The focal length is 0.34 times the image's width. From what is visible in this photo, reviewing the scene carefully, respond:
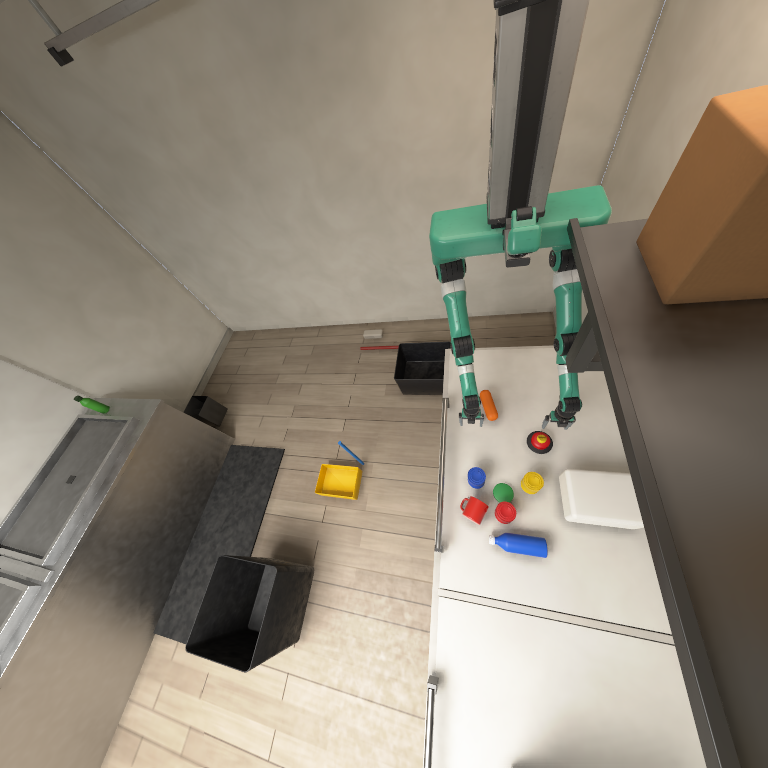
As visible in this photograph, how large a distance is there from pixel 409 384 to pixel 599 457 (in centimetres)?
147.5

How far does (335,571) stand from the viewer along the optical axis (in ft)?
7.027

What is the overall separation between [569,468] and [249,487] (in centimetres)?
252.4

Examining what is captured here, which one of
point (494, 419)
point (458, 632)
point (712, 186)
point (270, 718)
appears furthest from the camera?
point (270, 718)

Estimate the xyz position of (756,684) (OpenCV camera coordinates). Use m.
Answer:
(0.453, 0.365, 0.350)

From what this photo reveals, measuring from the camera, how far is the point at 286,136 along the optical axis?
6.141 ft

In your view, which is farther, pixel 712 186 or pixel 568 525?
pixel 568 525

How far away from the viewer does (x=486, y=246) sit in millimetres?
913

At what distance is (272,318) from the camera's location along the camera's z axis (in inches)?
139.53

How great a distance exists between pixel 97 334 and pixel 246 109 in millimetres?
2192

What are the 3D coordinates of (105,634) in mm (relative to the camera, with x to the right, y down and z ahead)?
(-1860, 1673, 1927)

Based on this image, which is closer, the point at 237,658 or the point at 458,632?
the point at 458,632

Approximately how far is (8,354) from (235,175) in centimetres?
203.6

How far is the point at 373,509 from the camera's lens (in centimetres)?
229.6

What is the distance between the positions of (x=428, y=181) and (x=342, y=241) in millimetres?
845

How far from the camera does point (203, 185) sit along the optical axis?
223.1 cm

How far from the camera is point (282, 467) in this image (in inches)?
105.76

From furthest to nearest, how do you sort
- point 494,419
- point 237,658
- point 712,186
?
point 237,658, point 494,419, point 712,186

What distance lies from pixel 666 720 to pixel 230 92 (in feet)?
11.293

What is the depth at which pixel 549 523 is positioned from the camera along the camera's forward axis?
125.6 cm

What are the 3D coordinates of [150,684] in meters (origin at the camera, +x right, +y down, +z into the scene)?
(-1.677, 2.158, 2.071)

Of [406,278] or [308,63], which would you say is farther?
[406,278]

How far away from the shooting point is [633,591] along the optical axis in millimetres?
1086
